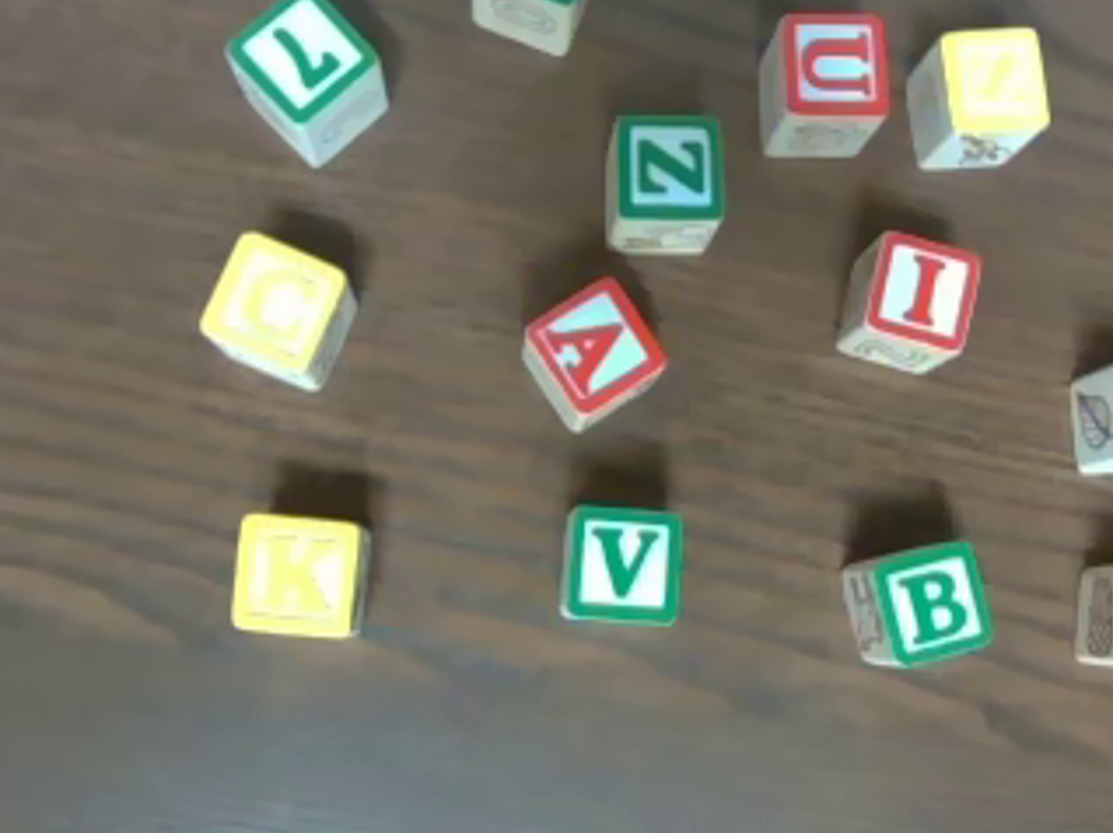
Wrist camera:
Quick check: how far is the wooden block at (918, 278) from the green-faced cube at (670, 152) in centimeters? 7.9
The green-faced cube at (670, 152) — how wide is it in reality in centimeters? 3.2
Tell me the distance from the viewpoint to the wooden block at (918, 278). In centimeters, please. 32.3
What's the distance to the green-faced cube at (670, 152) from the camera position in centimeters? 31.5
